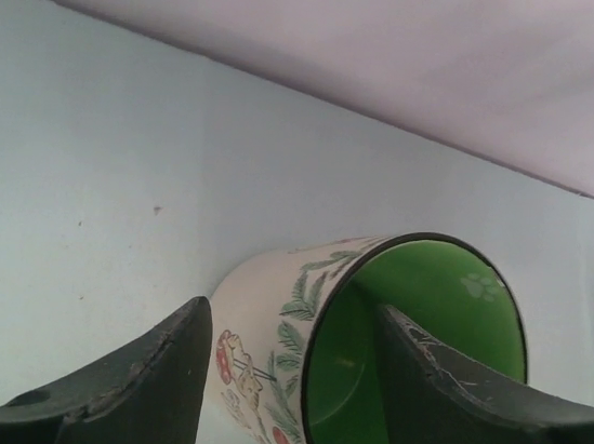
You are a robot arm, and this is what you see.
The distance from the gripper fingertips to the green-inside mug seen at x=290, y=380 is what? Use inches. Number only. 0.8
